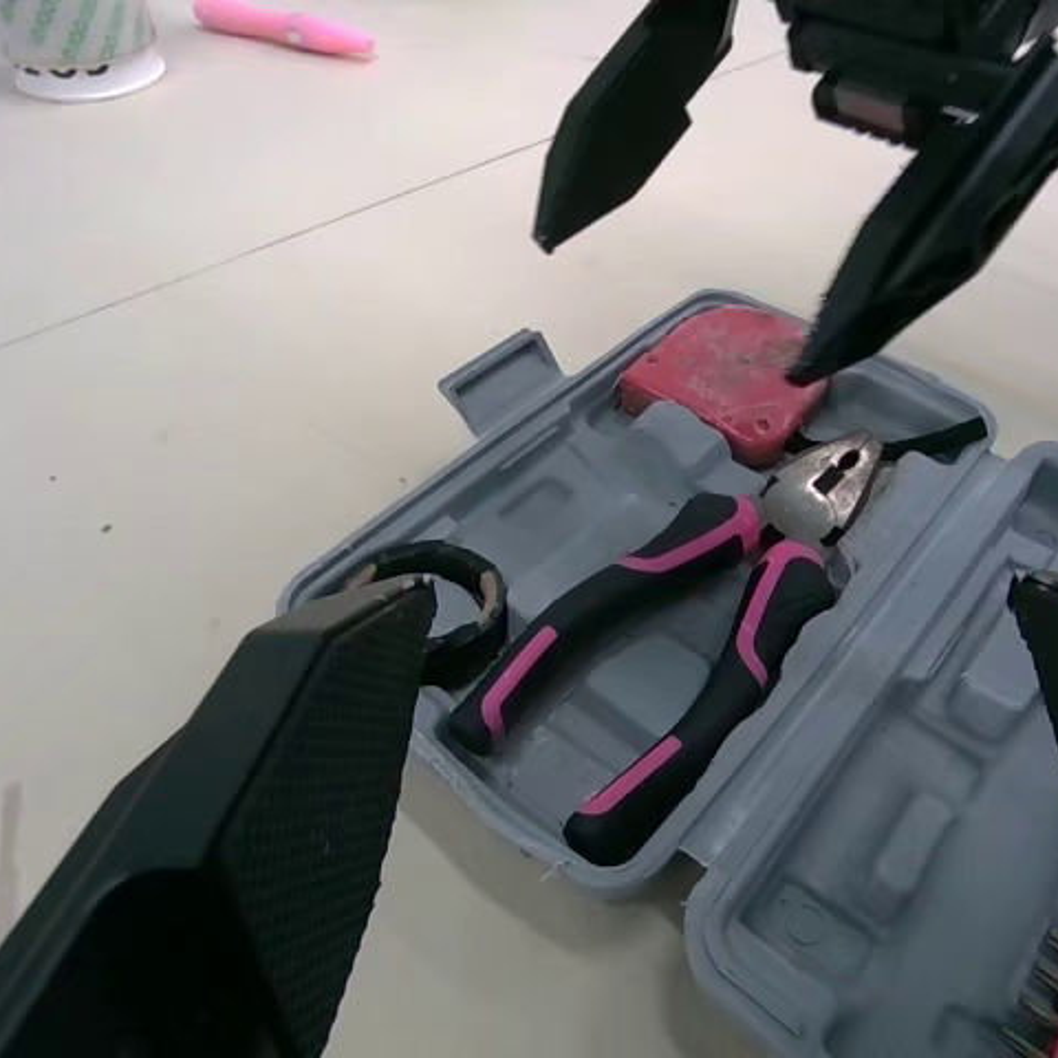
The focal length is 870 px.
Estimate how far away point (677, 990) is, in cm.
16.9
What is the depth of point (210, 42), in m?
0.526
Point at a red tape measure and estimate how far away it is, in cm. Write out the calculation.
Position in the image: (717, 375)
Edge pixels: (659, 342), (813, 409)
Span in the image = sqrt((813 - 659)^2 + (409 - 342)^2) = 168 px
True span: about 5.7 cm
Distance = focal length * true span / span in the image = 870 * 5.7 / 168 = 29.5 cm
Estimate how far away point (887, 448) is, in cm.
27.0
